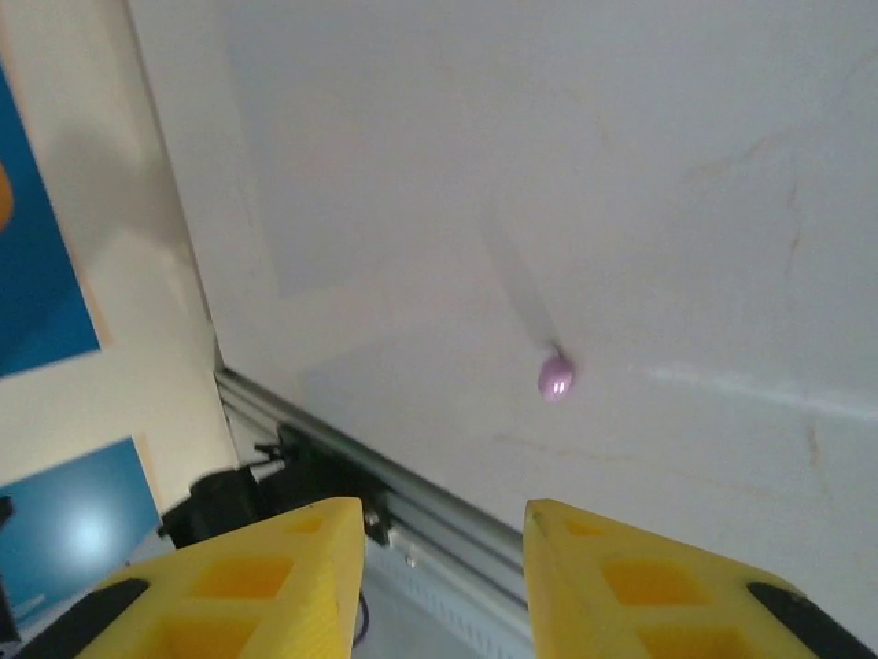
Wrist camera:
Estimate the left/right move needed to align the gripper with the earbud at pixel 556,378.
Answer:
Right 56 mm
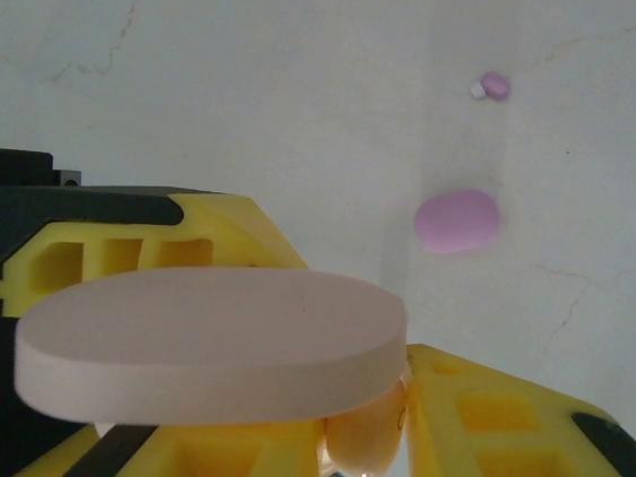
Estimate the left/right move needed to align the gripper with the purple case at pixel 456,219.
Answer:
Right 64 mm
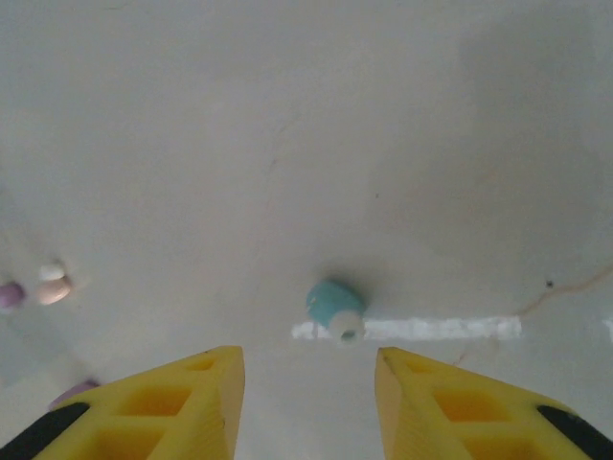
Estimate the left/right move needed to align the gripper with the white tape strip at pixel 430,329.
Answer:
Right 42 mm
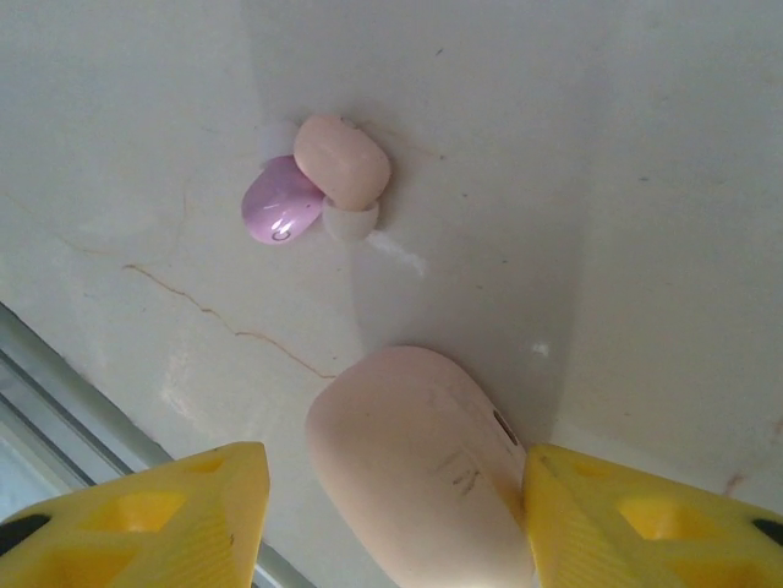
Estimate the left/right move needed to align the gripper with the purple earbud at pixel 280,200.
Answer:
Left 25 mm
